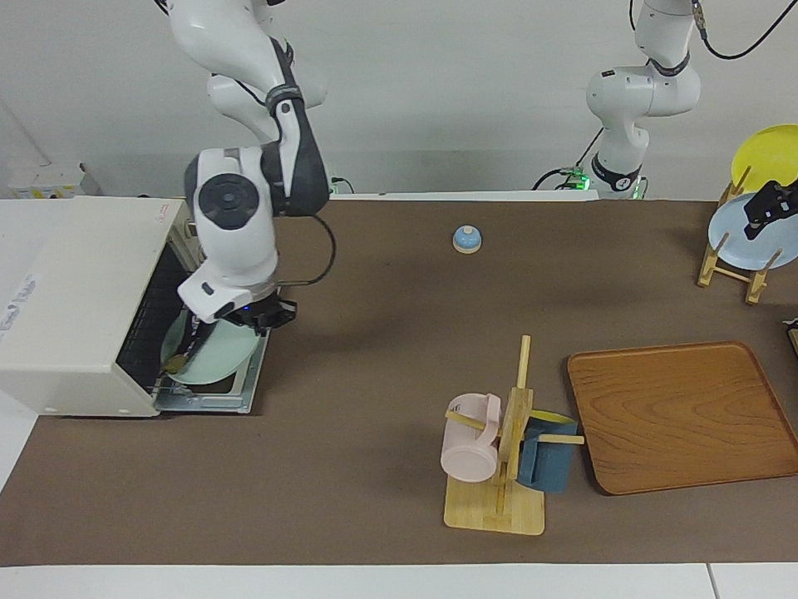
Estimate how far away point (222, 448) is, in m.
0.88
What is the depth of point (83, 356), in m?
0.75
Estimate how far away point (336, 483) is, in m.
0.85
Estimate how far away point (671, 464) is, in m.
0.87
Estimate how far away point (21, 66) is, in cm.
155.2
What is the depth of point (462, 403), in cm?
73.9
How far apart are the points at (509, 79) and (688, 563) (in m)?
1.44
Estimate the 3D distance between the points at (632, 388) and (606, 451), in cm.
13.9
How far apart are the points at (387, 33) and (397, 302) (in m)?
0.93
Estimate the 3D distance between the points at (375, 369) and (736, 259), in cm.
80.5
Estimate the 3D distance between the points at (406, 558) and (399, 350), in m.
0.37
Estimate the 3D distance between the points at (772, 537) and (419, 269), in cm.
79.2
